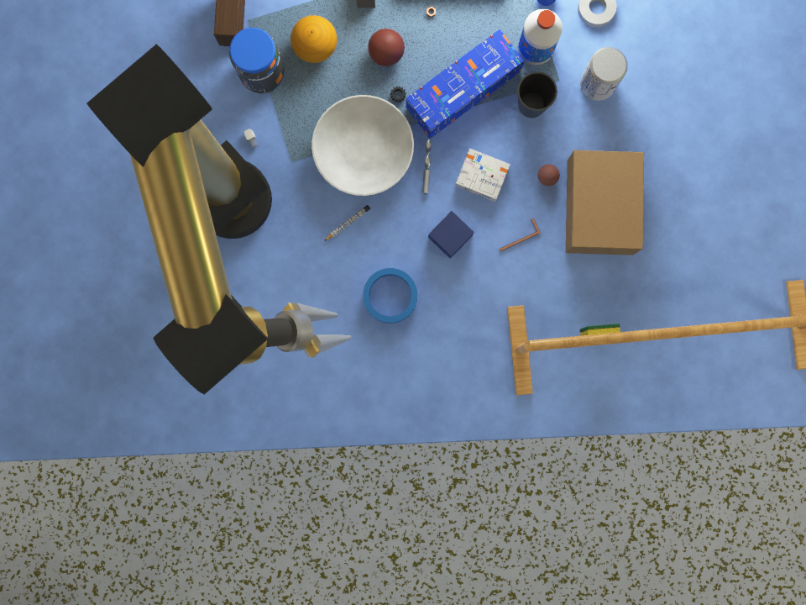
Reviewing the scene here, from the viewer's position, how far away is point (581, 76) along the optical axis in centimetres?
213.3

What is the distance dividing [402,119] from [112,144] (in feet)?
1.755

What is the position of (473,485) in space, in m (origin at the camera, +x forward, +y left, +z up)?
(2.947, -0.178, -0.463)

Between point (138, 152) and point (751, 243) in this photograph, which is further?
point (751, 243)

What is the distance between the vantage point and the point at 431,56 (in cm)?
214.4

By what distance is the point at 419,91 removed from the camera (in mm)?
2068

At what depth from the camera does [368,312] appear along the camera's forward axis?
2.083 meters

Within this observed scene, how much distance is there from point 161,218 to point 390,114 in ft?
2.246

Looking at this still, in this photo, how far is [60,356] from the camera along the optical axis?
2103 millimetres

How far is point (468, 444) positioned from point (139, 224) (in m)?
1.170

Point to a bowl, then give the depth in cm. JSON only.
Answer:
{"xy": [363, 144], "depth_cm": 212.7}

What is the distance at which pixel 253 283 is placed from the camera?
2112 mm

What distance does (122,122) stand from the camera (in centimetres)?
146.0

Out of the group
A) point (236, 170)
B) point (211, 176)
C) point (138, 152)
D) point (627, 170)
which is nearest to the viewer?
point (138, 152)

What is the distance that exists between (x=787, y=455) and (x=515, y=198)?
126.9 centimetres

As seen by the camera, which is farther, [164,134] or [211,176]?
[211,176]

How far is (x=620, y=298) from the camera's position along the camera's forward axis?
2.106 m

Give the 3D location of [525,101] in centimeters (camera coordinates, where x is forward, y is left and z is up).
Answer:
(213.3, -22.6, 36.9)
